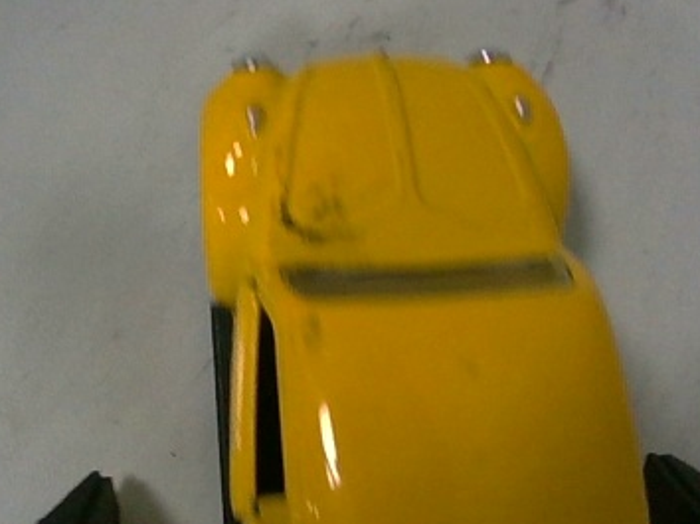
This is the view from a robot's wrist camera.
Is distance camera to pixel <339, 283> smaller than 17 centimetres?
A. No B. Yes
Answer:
B
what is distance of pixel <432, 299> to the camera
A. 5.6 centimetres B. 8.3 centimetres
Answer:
B
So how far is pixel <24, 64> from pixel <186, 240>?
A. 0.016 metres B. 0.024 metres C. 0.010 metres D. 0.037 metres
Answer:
D
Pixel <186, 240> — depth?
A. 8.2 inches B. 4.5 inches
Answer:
B
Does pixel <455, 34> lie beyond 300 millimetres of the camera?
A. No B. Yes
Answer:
A
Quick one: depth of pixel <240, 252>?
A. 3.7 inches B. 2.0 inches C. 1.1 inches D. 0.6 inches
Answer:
A
